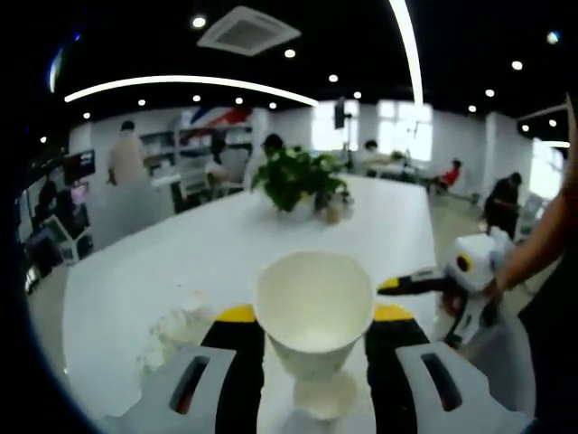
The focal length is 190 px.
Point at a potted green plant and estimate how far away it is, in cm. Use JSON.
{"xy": [293, 178], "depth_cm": 67.3}
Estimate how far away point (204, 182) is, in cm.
258.0
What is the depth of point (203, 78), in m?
2.439
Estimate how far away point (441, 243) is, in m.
2.142
